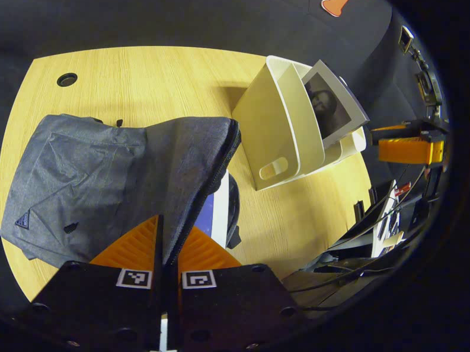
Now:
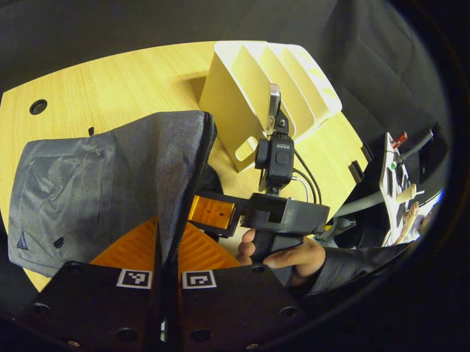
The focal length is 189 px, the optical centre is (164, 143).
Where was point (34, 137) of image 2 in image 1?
[55, 109]
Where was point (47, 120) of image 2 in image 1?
[73, 95]
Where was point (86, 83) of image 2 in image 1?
[123, 68]
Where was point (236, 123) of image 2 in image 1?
[270, 140]
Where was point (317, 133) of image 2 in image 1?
[336, 168]
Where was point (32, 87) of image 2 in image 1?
[65, 60]
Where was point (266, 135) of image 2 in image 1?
[298, 158]
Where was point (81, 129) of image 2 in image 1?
[107, 112]
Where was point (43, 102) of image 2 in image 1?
[73, 76]
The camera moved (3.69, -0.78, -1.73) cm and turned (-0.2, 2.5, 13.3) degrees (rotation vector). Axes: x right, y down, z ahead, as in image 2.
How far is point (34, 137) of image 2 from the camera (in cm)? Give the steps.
In image 1: (55, 109)
Lens distortion: too large to triangulate
Depth by eye ≈ 38.6 cm
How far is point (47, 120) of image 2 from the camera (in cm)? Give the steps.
In image 1: (73, 95)
Lens distortion: too large to triangulate
Depth by eye ≈ 41.4 cm
